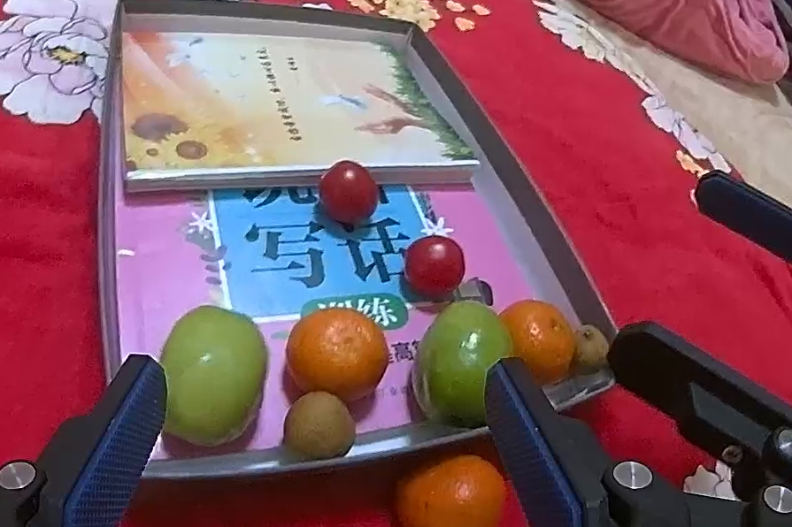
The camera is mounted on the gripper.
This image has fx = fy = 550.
### How wide do my fingers need to spread to hold the red fruit seen at (349, 188)?
Options: 18 millimetres | 30 millimetres
30 millimetres

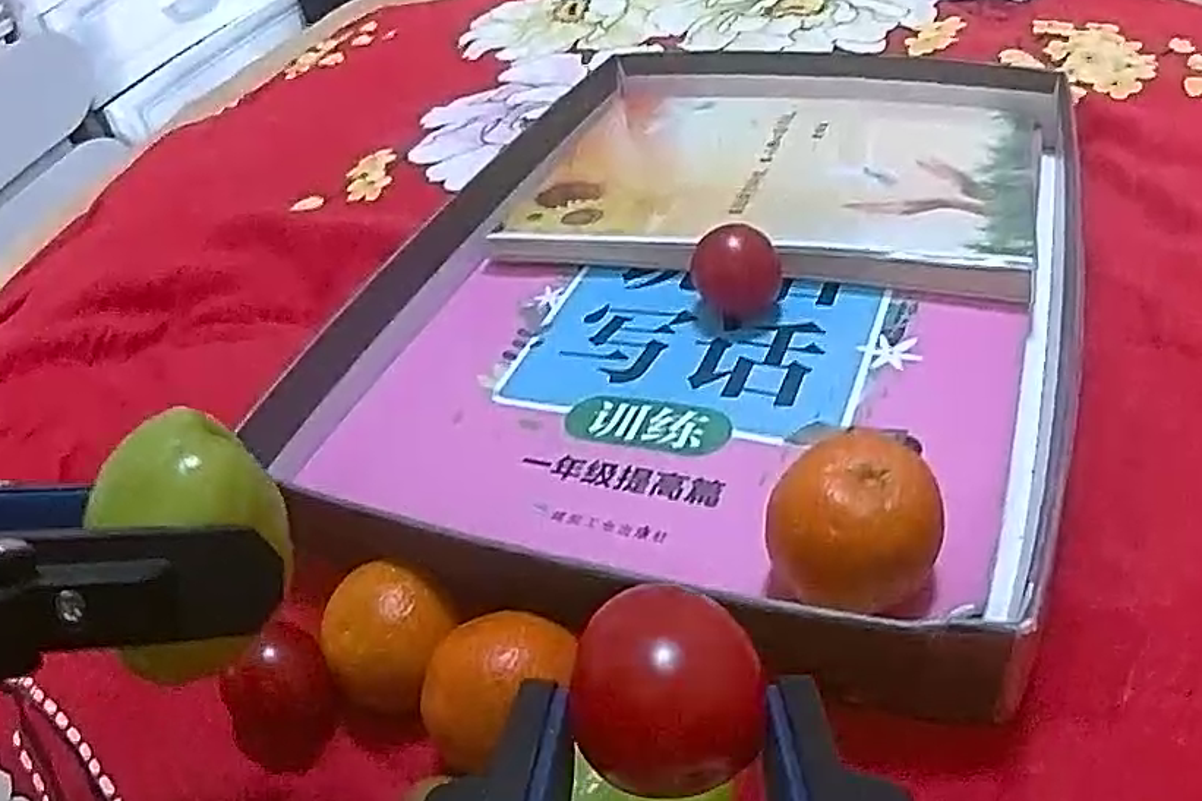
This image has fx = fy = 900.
### How wide do my fingers need to spread to hold the red tomato seen at (669, 674)?
Options: 24 millimetres | 39 millimetres
24 millimetres

